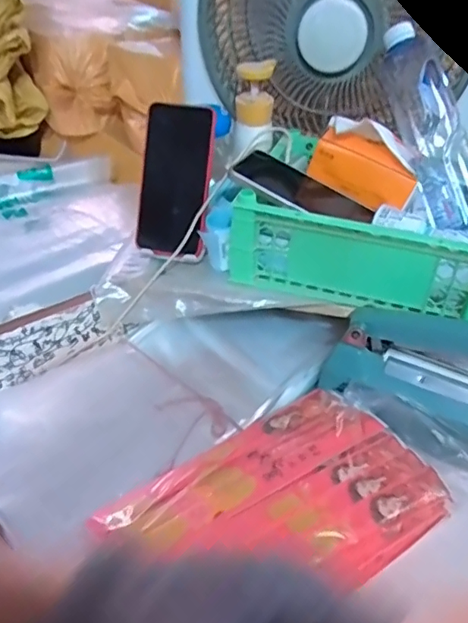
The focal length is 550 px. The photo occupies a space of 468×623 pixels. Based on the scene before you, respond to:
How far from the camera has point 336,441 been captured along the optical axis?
20.58 inches

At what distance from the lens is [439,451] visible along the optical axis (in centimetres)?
52.2

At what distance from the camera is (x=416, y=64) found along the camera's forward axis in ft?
1.98

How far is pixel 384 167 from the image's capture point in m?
0.61

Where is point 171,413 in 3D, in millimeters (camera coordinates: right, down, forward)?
(-64, 105, 566)

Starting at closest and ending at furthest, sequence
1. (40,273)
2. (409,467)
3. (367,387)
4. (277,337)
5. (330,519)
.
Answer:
(330,519), (409,467), (367,387), (277,337), (40,273)

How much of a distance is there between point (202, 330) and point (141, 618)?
49.6 centimetres

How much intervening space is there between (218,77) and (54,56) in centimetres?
86.8

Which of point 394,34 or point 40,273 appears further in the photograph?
point 40,273

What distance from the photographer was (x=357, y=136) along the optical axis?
608 mm

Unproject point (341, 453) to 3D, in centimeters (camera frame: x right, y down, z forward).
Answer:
(10.1, 13.3, 51.0)

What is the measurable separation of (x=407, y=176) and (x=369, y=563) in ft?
1.32

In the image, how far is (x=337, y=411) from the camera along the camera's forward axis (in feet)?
1.84

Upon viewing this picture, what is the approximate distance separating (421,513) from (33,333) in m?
0.42

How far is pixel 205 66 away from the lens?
71.8cm

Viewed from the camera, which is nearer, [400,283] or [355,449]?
[355,449]

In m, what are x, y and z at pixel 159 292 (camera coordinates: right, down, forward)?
(-0.084, -0.022, 0.626)

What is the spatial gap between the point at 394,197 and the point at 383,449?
0.912 feet

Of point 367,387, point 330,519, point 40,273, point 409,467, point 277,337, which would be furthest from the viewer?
point 40,273

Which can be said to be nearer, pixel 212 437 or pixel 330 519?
pixel 330 519

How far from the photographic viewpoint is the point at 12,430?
1.829ft

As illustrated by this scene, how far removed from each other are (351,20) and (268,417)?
1.481ft

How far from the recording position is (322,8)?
623mm
